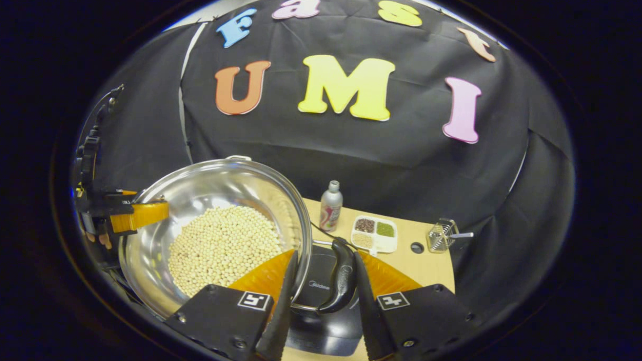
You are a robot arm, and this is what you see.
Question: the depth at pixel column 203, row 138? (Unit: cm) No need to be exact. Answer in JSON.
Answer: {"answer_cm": 70}

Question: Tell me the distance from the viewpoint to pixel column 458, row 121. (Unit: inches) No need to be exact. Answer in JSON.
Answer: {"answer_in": 17}

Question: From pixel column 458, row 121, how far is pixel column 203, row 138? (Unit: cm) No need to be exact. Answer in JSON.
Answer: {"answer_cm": 117}

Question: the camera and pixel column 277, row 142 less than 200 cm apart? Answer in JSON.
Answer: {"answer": true}

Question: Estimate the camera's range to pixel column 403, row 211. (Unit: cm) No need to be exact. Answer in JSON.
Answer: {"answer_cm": 72}

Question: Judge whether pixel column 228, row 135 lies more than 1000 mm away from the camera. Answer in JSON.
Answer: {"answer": false}

